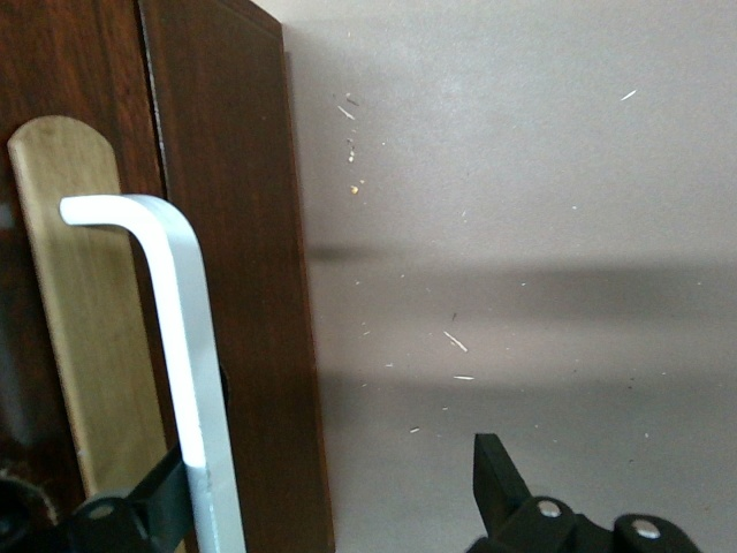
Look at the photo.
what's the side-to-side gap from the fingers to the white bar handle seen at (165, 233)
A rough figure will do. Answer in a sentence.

Measured sideways from the fingers, the position of the white bar handle seen at (165, 233) is 4 centimeters left.

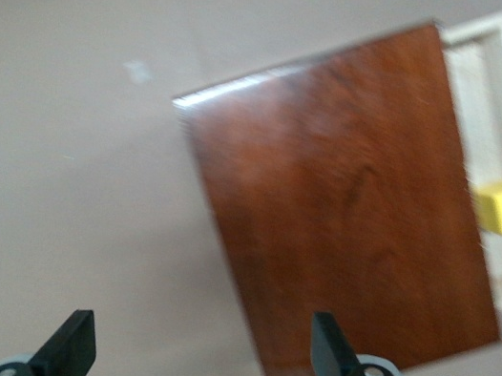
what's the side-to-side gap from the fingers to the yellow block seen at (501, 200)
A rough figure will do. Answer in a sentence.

Measured sideways from the fingers, the position of the yellow block seen at (501, 200) is 32 centimeters right.

